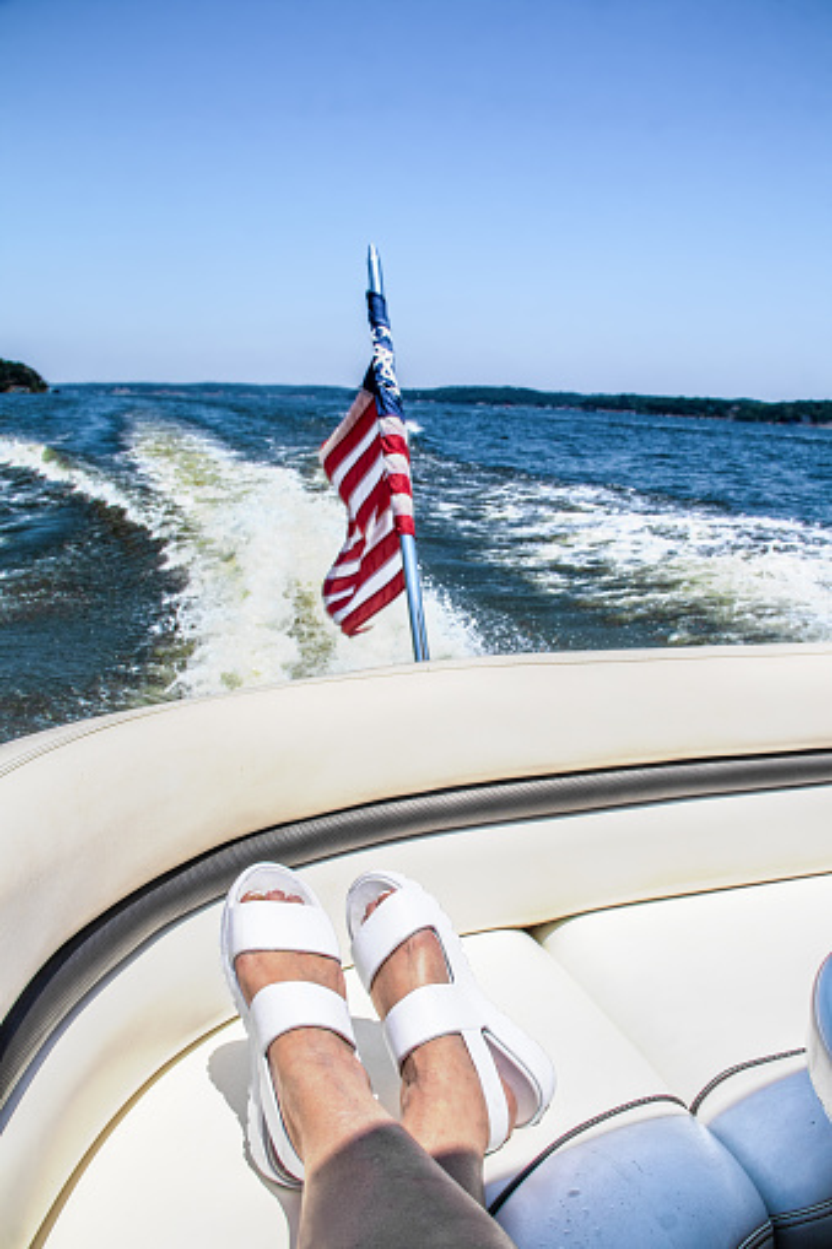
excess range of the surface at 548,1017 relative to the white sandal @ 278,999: 14.6 centimeters
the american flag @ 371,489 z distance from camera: 169.6 centimeters
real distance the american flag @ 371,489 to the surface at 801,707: 71.2 centimeters
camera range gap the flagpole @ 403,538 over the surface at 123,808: 68.5 centimeters
